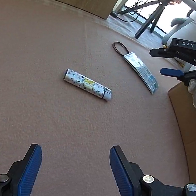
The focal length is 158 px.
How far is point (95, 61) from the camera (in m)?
0.292
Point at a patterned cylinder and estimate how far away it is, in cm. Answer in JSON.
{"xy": [88, 84], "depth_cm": 24.1}
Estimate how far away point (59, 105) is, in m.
0.215
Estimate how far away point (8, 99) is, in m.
0.188
